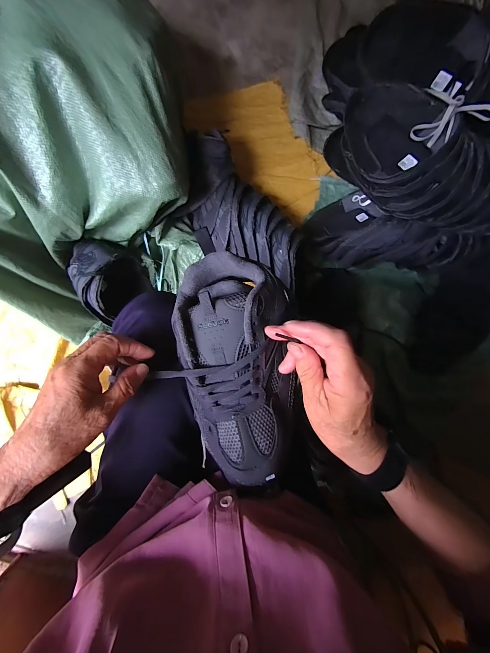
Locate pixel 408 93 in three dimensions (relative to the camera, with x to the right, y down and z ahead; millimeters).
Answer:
(331, -470, 524)

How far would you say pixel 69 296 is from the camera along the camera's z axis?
0.61 m

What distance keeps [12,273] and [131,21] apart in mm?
487

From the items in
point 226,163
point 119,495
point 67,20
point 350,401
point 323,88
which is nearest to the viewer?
point 350,401

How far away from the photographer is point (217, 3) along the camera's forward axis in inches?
31.30

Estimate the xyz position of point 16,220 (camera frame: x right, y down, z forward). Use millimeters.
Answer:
(-416, -192, 471)

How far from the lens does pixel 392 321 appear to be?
818 mm

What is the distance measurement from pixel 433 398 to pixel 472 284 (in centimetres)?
36.0

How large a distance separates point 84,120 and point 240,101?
1.821ft

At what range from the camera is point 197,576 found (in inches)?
8.68

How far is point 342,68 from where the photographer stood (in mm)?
752

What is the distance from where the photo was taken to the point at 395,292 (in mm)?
819

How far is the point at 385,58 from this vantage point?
0.53 meters

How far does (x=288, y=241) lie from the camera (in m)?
0.63

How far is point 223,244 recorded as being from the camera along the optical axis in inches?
26.83

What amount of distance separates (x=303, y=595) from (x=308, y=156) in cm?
96.8

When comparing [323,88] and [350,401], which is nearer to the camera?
[350,401]

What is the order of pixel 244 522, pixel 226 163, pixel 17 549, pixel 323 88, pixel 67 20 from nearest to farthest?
pixel 244 522 < pixel 67 20 < pixel 226 163 < pixel 17 549 < pixel 323 88

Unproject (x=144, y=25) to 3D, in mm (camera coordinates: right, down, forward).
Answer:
(-174, -518, 447)

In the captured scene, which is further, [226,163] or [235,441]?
[226,163]

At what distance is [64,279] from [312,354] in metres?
0.61

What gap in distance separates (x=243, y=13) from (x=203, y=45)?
18.8 centimetres

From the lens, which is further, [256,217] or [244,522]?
[256,217]
